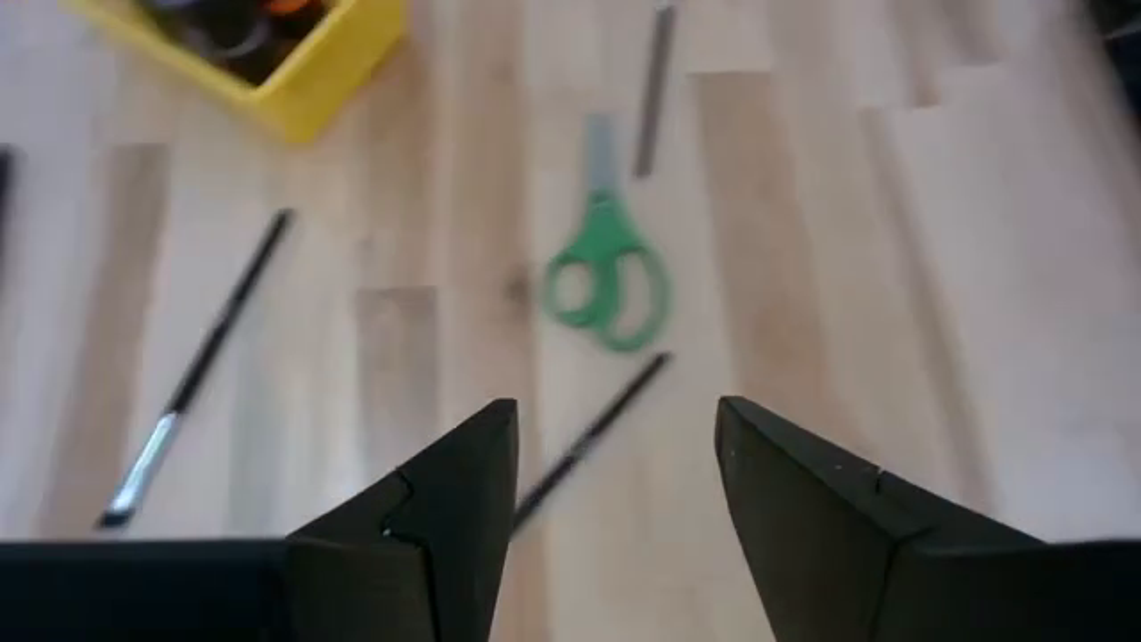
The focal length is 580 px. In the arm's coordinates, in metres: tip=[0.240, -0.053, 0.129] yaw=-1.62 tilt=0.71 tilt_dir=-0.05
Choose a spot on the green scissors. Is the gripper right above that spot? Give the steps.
Green scissors: pixel (607, 288)
Going straight down, the gripper lands at: (601, 493)
Error right in the image: about 0.004 m
Error up in the image: about 0.091 m
Image right, in the arm's axes = (cos(yaw), sin(yaw)) = (cos(-1.62), sin(-1.62)) = (-0.049, -0.999)
Image up, in the arm's axes = (-sin(yaw), cos(yaw)) = (0.999, -0.049)
Move = error right * image right + error up * image up = 0.004 * (-0.049, -0.999) + 0.091 * (0.999, -0.049) = (0.091, -0.008) m
Goal = tip + move = (0.240, -0.053) + (0.091, -0.008) = (0.331, -0.061) m
Distance to move = sqrt(0.091^2 + (-0.008)^2) = 0.091 m
Lined up (within 0.02 m)? 0.091 >= 0.02, so no
